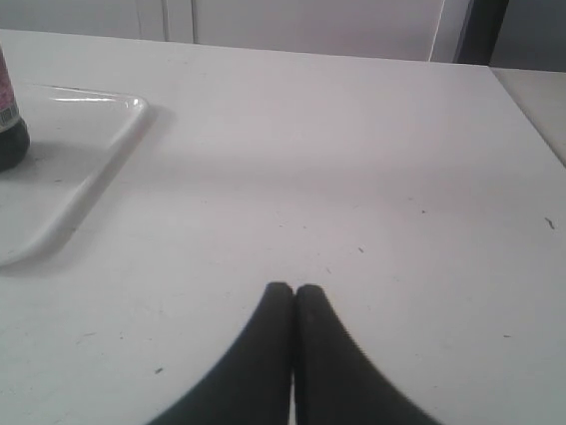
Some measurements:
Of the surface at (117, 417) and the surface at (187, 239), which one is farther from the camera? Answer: The surface at (187, 239) is deeper.
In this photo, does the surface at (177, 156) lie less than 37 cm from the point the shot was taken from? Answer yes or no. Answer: No
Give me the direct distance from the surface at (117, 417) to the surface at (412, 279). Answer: ~20.8 cm
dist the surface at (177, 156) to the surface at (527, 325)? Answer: About 32.5 cm, straight-line.
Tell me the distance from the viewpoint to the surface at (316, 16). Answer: That's 110.9 cm.
